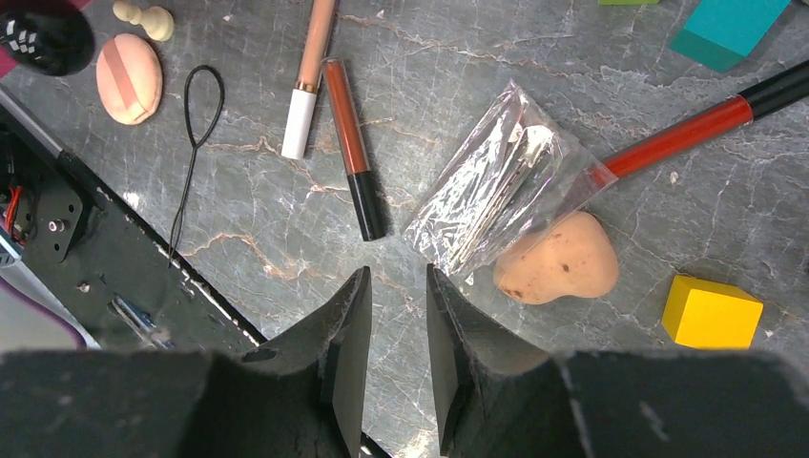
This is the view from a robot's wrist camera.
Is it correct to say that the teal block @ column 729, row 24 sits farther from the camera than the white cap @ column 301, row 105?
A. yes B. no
B.
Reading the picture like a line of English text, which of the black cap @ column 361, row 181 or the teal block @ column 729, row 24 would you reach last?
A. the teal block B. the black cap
A.
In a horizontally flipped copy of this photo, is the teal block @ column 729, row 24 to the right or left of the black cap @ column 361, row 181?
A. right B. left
B.
